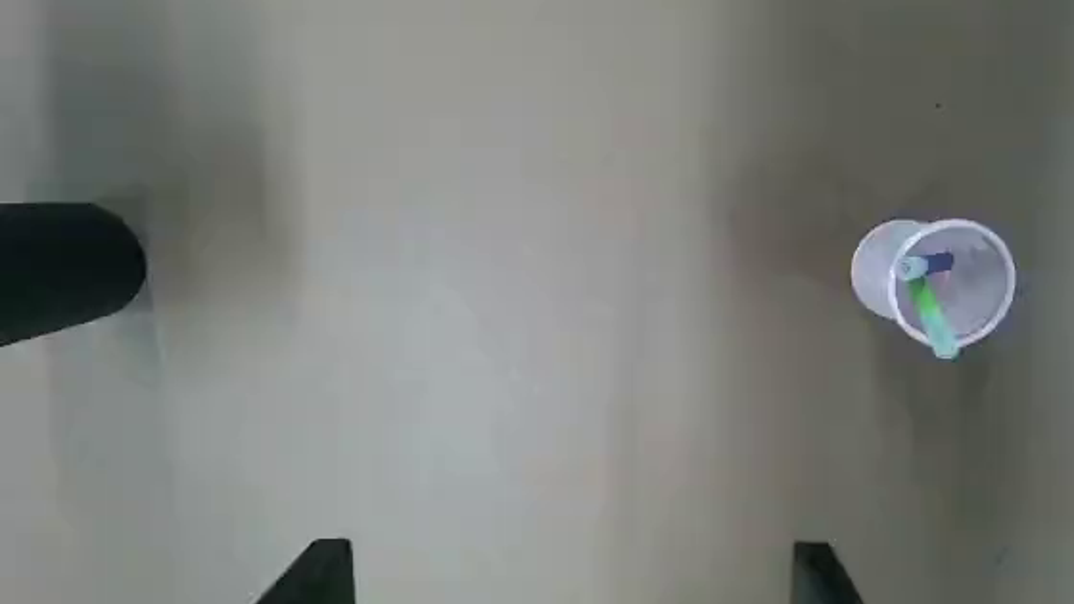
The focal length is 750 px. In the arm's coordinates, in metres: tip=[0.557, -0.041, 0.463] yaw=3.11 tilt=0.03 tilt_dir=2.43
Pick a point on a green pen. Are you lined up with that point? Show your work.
Green pen: at (933, 321)
Spot straight below the gripper: (605, 292)
Offset right in the image ~ 0.234 m
Offset up in the image ~ -0.011 m
Image right, in the arm's axes = (cos(yaw), sin(yaw)) = (cos(3.11), sin(3.11)) = (-1.000, 0.032)
Image up, in the arm's axes = (-sin(yaw), cos(yaw)) = (-0.032, -1.000)
Move = offset right * image right + offset up * image up = 0.234 * (-1.000, 0.032) + (-0.011) * (-0.032, -1.000) = (-0.234, 0.018) m
Target = tip + move = (0.557, -0.041) + (-0.234, 0.018) = (0.323, -0.023) m
Length of the move = sqrt((-0.234)**2 + 0.018**2) = 0.235 m
Lined up (within 0.02 m)? 0.235 >= 0.02, so no
